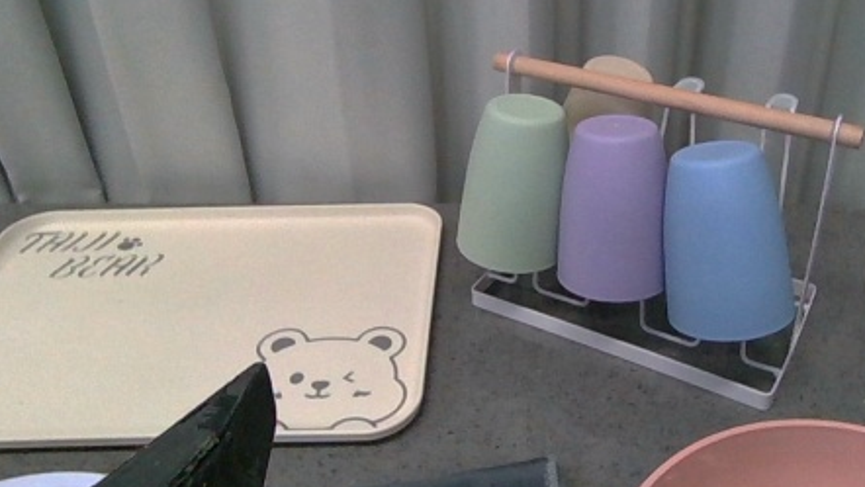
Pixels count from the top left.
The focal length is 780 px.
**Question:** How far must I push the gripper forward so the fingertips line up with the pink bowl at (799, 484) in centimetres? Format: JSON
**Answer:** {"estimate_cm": 17.8}

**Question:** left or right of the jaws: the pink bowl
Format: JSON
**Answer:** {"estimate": "right"}

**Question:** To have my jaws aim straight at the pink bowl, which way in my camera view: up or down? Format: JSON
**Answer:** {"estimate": "down"}

